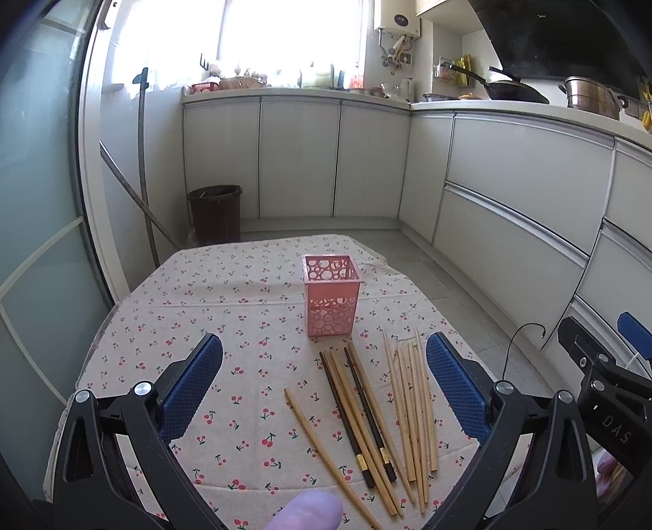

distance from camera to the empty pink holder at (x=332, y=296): 332 mm
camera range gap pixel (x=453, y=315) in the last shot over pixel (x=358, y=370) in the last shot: 515 mm
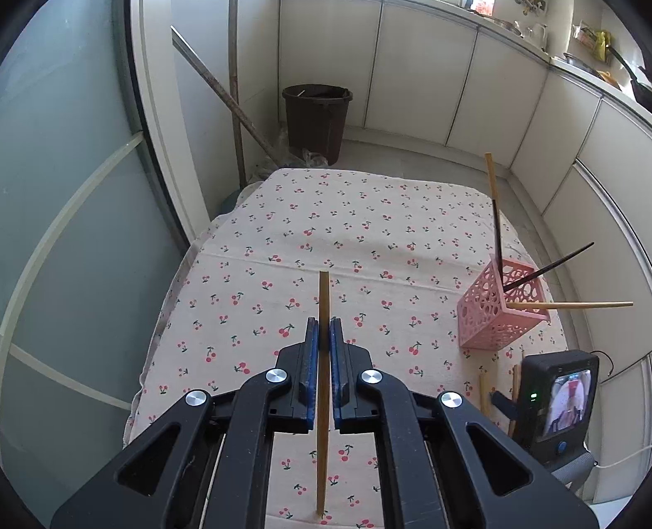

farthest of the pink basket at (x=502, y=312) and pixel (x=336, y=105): pixel (x=336, y=105)
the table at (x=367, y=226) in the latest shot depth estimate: 388 mm
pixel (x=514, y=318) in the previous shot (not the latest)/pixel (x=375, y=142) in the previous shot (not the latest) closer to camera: pixel (x=514, y=318) in the previous shot (not the latest)
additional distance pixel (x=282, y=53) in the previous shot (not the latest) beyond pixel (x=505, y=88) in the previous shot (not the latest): 648 mm
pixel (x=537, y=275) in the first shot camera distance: 562 mm
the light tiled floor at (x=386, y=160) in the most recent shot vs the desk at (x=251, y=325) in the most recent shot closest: the desk
